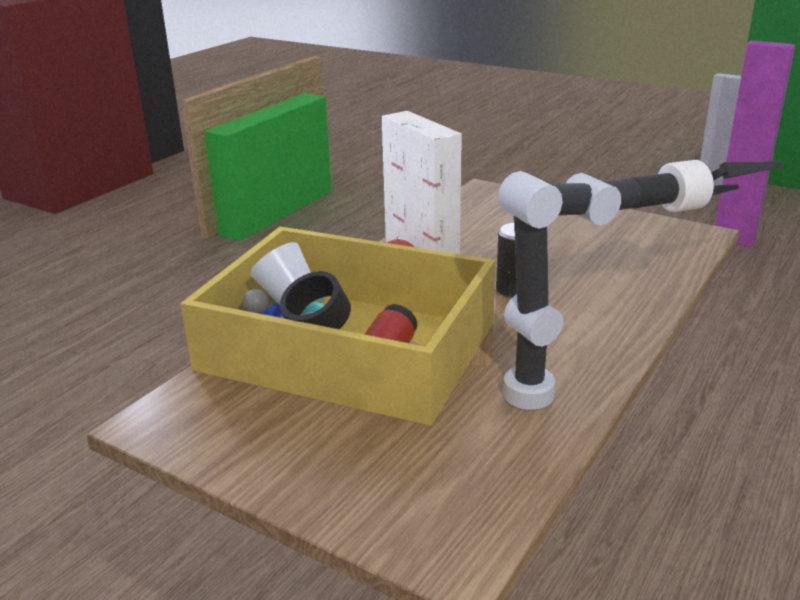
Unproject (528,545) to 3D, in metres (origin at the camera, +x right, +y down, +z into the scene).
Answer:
(0.149, 0.285, 0.965)

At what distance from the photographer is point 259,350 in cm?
122.5

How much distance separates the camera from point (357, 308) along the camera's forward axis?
1456mm

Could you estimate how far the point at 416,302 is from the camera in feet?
4.693

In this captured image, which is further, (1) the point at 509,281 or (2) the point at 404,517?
(1) the point at 509,281

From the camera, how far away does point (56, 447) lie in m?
2.330

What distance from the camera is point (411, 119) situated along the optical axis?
4.968 ft

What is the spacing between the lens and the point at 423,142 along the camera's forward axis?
1.442 metres

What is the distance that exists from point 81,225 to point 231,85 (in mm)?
947

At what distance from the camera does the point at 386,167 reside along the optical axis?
62.10 inches

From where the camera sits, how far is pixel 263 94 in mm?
3608

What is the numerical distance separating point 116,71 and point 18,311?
56.29 inches

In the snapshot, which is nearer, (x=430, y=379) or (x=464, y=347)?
(x=430, y=379)

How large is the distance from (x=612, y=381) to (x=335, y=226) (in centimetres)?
249.4

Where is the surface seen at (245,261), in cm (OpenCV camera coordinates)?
(-25.5, -6.4, 137.0)

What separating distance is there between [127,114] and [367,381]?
328.8 centimetres

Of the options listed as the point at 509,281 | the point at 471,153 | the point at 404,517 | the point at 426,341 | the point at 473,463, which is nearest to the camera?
the point at 404,517
